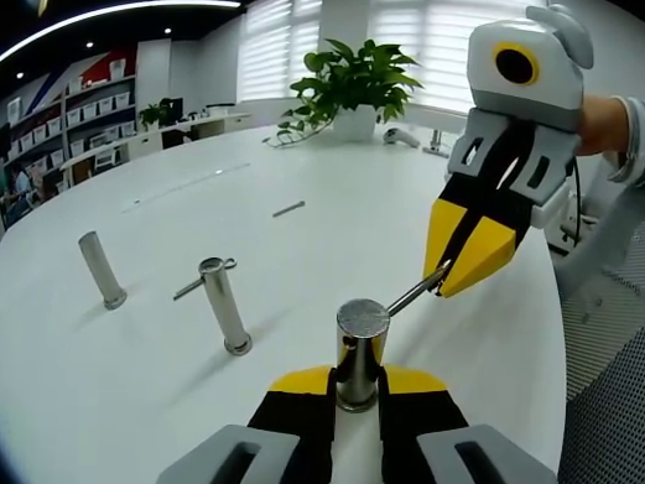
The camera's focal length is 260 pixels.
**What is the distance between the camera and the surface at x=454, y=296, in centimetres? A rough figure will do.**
I'd estimate 19 centimetres.

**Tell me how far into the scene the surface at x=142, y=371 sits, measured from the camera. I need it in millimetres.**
Around 125 millimetres.

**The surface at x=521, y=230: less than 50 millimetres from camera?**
no

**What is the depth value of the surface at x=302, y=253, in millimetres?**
The depth is 246 millimetres.

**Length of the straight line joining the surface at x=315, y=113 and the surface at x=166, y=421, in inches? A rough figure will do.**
Estimated: 30 inches.

